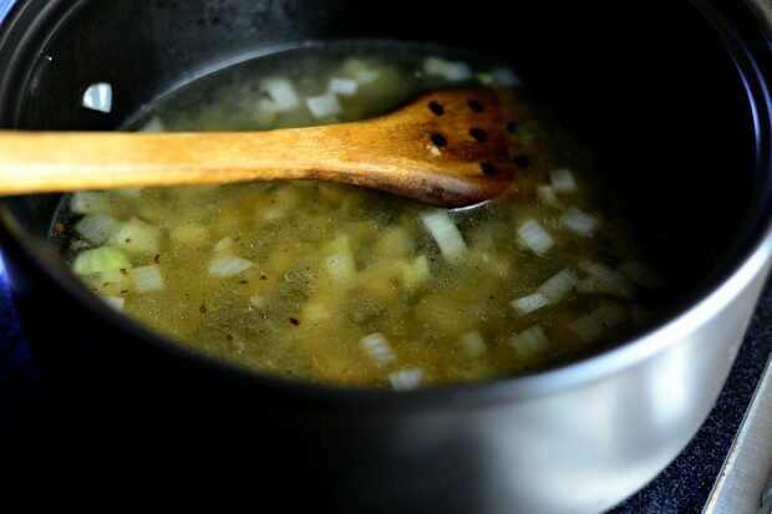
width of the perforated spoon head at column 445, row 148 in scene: 55 mm
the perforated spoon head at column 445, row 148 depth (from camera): 522 mm
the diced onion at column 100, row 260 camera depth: 503 mm
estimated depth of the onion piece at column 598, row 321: 493 mm
